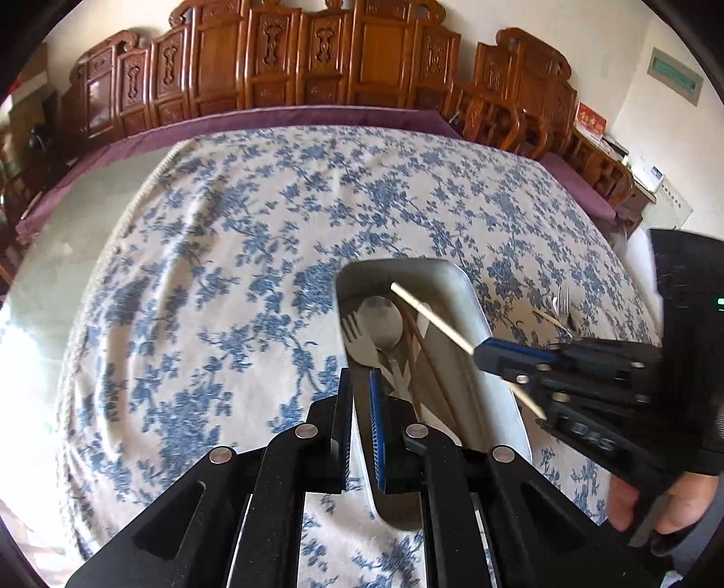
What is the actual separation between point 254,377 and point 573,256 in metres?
0.521

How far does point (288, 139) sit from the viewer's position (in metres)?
0.472

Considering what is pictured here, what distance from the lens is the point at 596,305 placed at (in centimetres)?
32.8

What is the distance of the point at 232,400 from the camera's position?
0.677ft

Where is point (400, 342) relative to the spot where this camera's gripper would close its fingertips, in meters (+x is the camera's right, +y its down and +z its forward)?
(0.035, -0.004, 0.119)

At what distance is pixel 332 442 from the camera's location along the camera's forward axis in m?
0.079

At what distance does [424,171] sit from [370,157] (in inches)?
3.94

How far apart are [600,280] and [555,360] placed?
408 mm

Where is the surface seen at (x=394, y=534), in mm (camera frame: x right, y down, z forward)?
(25, 175, 162)

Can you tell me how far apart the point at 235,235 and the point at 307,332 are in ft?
0.533

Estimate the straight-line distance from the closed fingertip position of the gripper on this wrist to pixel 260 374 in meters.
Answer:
0.128

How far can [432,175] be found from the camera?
44.3 cm

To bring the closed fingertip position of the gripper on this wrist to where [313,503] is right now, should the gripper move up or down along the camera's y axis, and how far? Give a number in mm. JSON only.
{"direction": "down", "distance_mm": 112}

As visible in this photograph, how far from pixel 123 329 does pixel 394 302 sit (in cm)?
29.2

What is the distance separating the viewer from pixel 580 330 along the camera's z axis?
0.295 meters

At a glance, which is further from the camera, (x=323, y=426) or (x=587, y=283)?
(x=587, y=283)

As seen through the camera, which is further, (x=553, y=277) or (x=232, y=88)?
(x=232, y=88)

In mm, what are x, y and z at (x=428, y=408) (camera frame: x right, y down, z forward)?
(57, 85, 222)

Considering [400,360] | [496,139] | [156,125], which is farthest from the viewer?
[156,125]

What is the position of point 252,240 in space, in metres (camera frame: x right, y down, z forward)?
(-0.129, -0.080, 0.305)

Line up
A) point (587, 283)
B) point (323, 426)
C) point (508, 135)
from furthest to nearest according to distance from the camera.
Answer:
point (508, 135), point (587, 283), point (323, 426)

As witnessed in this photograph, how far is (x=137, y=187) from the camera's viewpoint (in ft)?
1.170

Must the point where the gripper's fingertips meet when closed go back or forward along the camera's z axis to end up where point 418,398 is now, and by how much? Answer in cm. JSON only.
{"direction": "forward", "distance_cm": 9.4}

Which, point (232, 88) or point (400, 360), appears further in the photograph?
point (232, 88)

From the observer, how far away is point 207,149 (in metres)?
0.435

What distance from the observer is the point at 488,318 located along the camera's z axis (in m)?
0.285

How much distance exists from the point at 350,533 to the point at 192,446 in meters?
0.143
